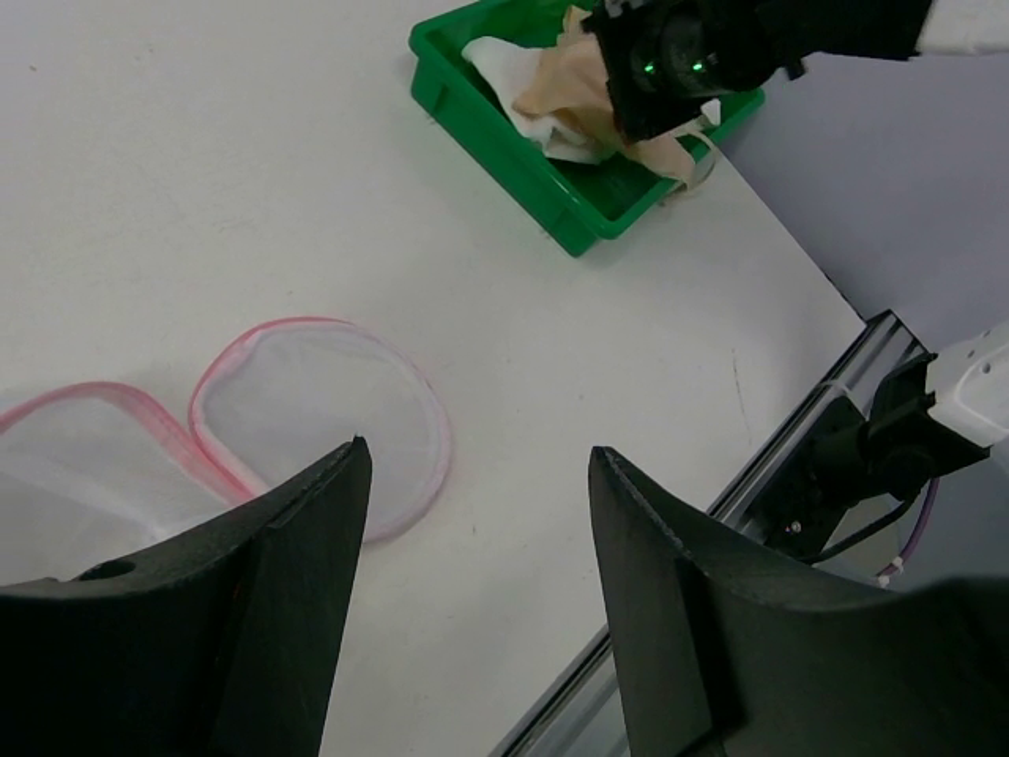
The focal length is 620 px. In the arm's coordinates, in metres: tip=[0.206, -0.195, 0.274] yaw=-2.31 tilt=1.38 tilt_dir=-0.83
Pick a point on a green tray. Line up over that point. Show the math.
Green tray: pixel (584, 204)
Where the gripper would land: (315, 600)
Gap right in the picture ~ 0.160 m
Gap up in the picture ~ 0.313 m
Picture right, in the arm's axes = (cos(yaw), sin(yaw)) = (cos(-2.31), sin(-2.31)) = (-0.674, -0.739)
Picture up, in the arm's axes = (-sin(yaw), cos(yaw)) = (0.739, -0.674)
Move = gap right * picture right + gap up * picture up = 0.160 * (-0.674, -0.739) + 0.313 * (0.739, -0.674) = (0.123, -0.329) m
Target = tip + move = (0.206, -0.195) + (0.123, -0.329) = (0.329, -0.524) m
Distance to move = sqrt(0.123**2 + (-0.329)**2) = 0.351 m
Lined up before moving (within 0.02 m)? 0.351 >= 0.02, so no
